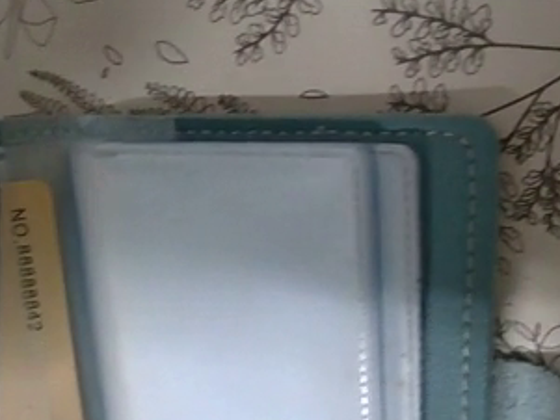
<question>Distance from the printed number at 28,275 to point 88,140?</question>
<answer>3 centimeters</answer>
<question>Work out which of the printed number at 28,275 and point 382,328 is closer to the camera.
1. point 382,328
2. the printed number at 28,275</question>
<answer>1. point 382,328</answer>
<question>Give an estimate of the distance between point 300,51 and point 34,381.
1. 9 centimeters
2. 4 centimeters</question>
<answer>1. 9 centimeters</answer>
